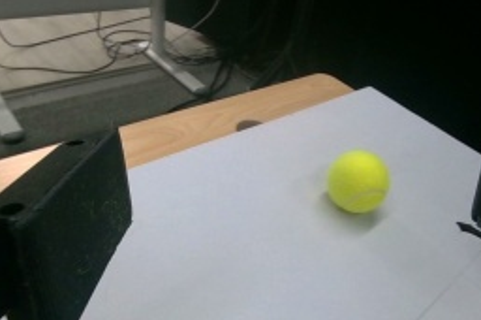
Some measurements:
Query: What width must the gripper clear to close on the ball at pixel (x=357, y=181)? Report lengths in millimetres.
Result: 65 millimetres
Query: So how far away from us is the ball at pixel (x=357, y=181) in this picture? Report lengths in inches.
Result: 16.1 inches
